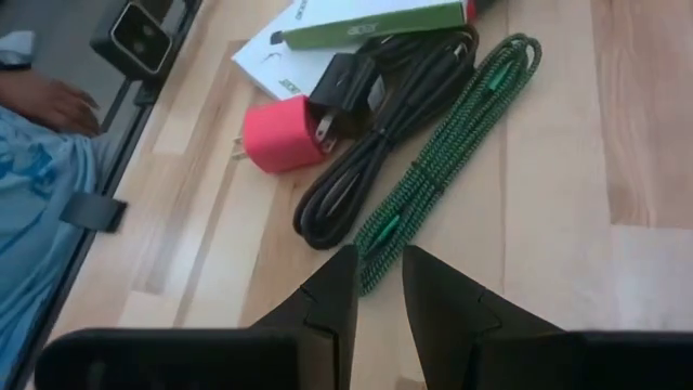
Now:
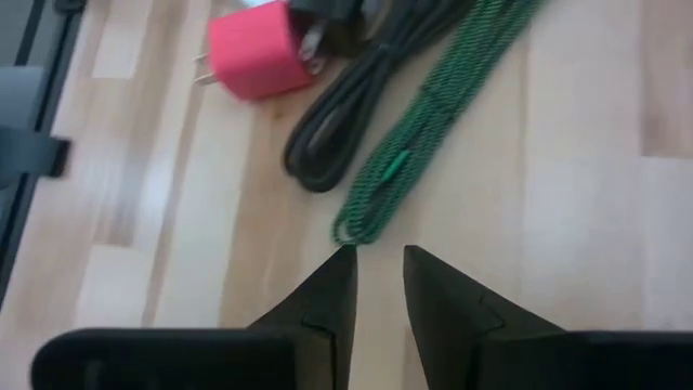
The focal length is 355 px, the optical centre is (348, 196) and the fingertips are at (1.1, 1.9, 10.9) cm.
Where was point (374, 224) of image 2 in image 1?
[369, 279]
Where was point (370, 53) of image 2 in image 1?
[370, 135]
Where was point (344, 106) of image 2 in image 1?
[348, 178]
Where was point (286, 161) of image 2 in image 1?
[297, 222]
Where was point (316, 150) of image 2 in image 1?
[322, 213]
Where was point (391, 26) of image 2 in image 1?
[387, 115]
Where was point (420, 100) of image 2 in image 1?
[412, 172]
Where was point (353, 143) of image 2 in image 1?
[354, 209]
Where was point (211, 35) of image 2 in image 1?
[246, 121]
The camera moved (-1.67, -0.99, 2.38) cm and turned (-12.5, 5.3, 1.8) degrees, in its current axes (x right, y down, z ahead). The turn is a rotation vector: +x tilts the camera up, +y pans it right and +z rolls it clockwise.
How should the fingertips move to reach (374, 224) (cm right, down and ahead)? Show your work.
Match in image 1: (369, 279)
Lens distortion: small
With the camera's turn undone = (369, 279) rotated by (12.5, -5.3, -1.8) degrees = (337, 200)
Parallax in x = 337 - 374 = -37 px
Pixels from centre = 337 - 348 = -11 px
Depth = (focal length * move right - pixels from centre * move ahead) / parallax = (355 * (-1.67) - (-11) * 2.38) / (-37) = (-592.85 - (-26.18)) / (-37) = -566.67 / (-37) = 15.3 cm
Right of the camera = (x - centre x) * depth / focal length = (374 - 348) * 15.3 / 355 = 1.1 cm
Down from the camera = (y - centre y) * depth / focal length = (224 - 196) * 15.3 / 355 = 1.2 cm
From the fingertips = (right, down, depth) - fingertips = (1.1, 1.2, 15.3) - (1.1, 1.9, 10.9) = (0.0, -0.7, 4.4) cm
Between the fingers? no
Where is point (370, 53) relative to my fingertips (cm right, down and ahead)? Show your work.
Match in image 1: (370, 135)
Lens distortion: small
With the camera's turn undone = (370, 135) rotated by (12.5, -5.3, -1.8) degrees = (334, 51)
Parallax in x = 334 - 370 = -36 px
Pixels from centre = 334 - 348 = -14 px
Depth = (focal length * move right - pixels from centre * move ahead) / parallax = (355 * (-1.67) - (-14) * 2.38) / (-36) = (-592.85 - (-33.32)) / (-36) = -559.53 / (-36) = 15.5 cm
Right of the camera = (x - centre x) * depth / focal length = (370 - 348) * 15.5 / 355 = 1.0 cm
Down from the camera = (y - centre y) * depth / focal length = (53 - 196) * 15.5 / 355 = -6.2 cm
From the fingertips = (right, down, depth) - fingertips = (1.0, -6.2, 15.5) - (1.1, 1.9, 10.9) = (-0.1, -8.1, 4.6) cm
Between the fingers? no
